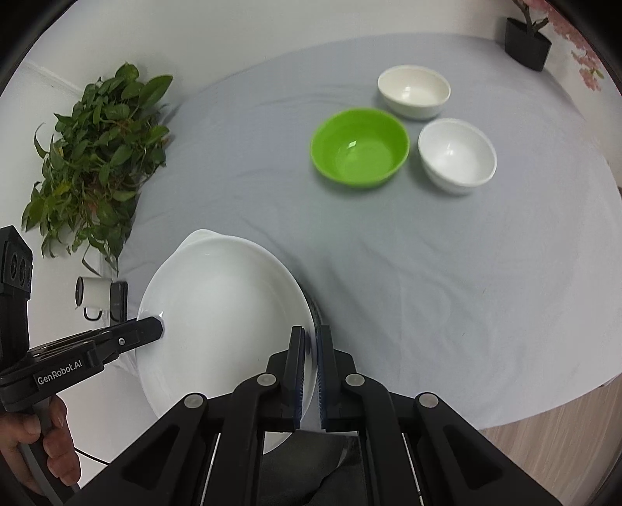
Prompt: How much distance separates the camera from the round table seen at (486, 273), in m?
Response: about 0.25 m

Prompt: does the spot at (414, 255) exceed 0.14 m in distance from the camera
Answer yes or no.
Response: yes

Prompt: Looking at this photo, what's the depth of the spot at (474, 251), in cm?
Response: about 26 cm

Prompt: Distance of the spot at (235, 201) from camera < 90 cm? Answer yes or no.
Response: yes

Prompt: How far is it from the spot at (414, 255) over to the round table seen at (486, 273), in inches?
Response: about 4 in

